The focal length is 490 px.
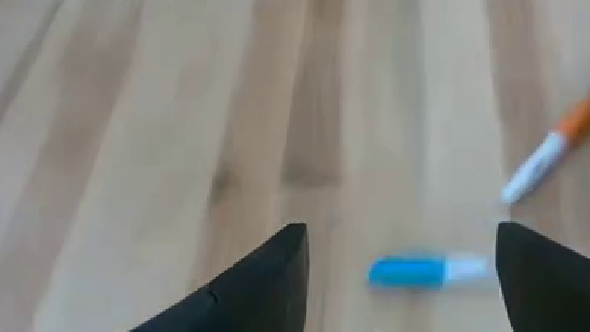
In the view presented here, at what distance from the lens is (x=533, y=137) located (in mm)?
269

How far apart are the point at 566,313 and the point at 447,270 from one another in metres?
0.17

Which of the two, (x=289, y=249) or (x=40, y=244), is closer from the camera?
(x=289, y=249)

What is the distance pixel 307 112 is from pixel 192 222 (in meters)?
0.10

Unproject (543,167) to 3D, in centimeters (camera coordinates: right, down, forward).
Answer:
(13.4, 0.1, 25.1)

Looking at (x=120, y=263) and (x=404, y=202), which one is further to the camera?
(x=120, y=263)

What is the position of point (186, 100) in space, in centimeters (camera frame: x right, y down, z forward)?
(-7.3, -4.5, 35.0)

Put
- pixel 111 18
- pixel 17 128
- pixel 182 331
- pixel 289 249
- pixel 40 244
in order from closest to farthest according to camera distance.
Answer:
pixel 182 331, pixel 289 249, pixel 40 244, pixel 17 128, pixel 111 18

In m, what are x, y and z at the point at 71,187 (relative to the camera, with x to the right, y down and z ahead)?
(-0.142, 0.013, 0.336)

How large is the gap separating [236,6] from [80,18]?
13.6cm

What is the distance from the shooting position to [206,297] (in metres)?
0.07

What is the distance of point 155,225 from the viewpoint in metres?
0.30

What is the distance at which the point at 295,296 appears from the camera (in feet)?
0.30

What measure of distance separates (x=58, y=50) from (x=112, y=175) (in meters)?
0.14

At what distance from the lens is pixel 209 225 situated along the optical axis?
0.970ft

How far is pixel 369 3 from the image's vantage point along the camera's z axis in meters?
0.36

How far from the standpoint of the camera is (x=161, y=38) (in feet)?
1.28

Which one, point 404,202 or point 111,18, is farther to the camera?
point 111,18

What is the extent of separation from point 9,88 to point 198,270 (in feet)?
0.77

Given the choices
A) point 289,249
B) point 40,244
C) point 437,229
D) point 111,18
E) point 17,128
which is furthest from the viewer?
point 111,18

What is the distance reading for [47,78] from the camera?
1.308ft

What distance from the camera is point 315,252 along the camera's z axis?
26.9 cm

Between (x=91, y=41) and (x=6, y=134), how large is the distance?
9.3 centimetres
